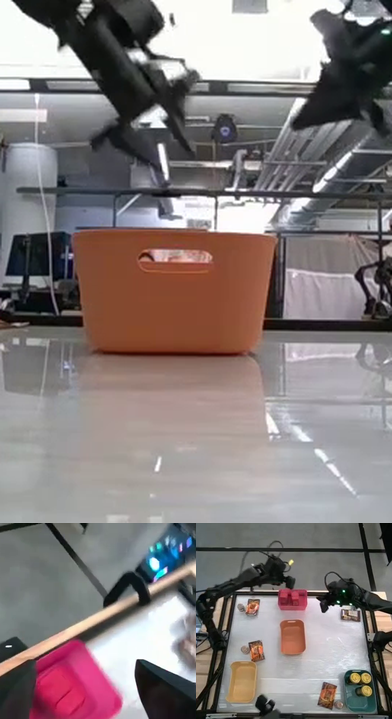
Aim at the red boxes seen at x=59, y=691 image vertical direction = down
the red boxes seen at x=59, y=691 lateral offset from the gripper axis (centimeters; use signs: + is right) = -2.9
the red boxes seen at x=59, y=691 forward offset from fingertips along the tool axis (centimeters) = 18.2
